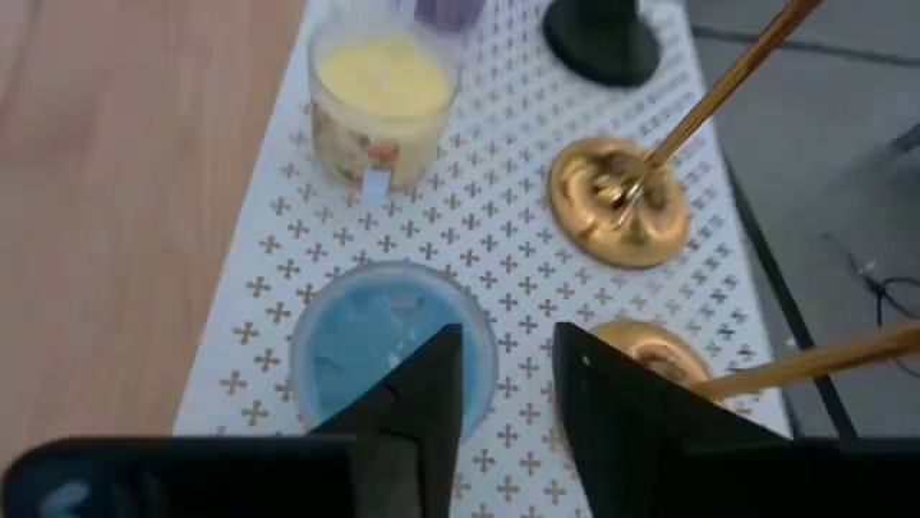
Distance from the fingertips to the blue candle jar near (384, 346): 1.2 in.
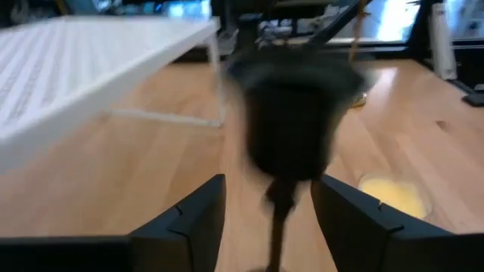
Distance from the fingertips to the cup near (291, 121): 1.6 in.
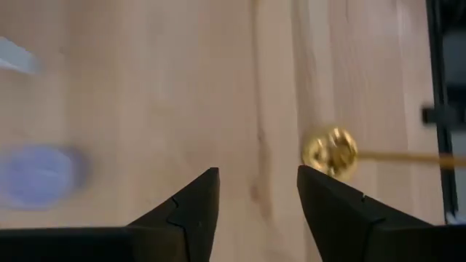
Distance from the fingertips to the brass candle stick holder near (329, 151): 7.1 in.
